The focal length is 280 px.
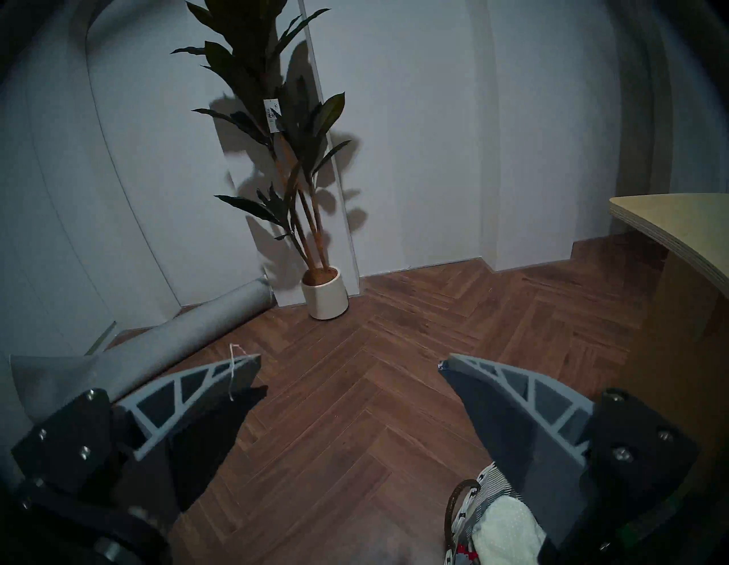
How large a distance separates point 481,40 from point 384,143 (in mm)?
676

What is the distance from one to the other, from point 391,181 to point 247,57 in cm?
89.7

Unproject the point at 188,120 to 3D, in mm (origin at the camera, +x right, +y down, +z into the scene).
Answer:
(-889, -836, 1291)

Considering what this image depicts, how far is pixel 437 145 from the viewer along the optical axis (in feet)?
4.612

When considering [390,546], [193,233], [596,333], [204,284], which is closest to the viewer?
[390,546]

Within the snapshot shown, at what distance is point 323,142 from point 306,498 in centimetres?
134.8

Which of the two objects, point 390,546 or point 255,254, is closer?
point 390,546

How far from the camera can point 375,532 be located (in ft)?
2.029

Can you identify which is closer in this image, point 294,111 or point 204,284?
point 294,111

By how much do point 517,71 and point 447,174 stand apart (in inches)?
23.31

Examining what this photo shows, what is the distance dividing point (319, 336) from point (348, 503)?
0.754 metres

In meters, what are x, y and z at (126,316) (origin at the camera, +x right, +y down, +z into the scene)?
(-1.588, 0.243, 1.692)

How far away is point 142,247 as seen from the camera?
1.583 meters

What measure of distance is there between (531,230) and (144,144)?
2200 millimetres

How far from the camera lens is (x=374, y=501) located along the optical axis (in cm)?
68.9

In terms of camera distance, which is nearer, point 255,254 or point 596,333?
point 596,333

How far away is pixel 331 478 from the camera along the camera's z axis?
0.765 metres

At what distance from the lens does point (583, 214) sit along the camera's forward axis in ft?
5.224

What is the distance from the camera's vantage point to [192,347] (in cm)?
139.1

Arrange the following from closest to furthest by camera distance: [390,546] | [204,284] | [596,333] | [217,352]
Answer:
1. [390,546]
2. [596,333]
3. [217,352]
4. [204,284]

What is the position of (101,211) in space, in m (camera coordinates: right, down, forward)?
(-1.455, -0.391, 1.325)

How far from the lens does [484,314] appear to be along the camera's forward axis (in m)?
1.261

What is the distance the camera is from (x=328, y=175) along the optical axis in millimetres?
1308
